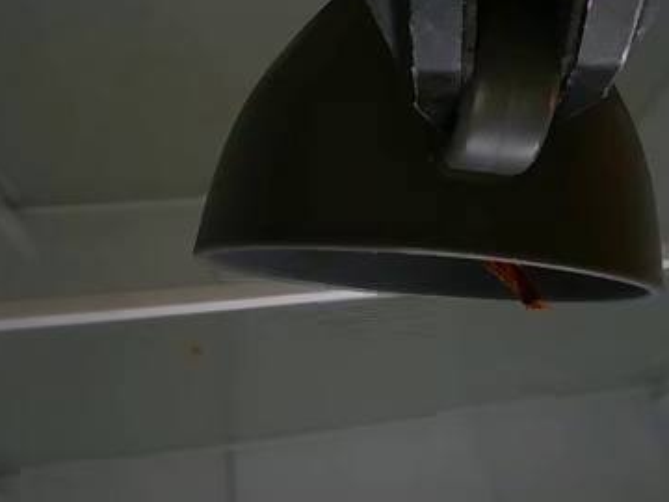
How far back from the lens is the surface at (617, 13)? A rough figure will do. Approx. 70 millimeters.
How far back from the lens is the surface at (335, 242)? A rough figure will do. Approx. 107 millimeters.
How far back from the lens is the surface at (550, 6)? A rough figure will do. Approx. 79 millimeters.
How far back from the lens is the surface at (506, 28)? A rough figure will do. Approx. 79 millimeters.
How far back from the lens is the surface at (562, 110)? A rough figure will do. Approx. 90 millimeters.
How far back from the lens is the surface at (493, 131)? A rough figure will do. Approx. 84 millimeters.
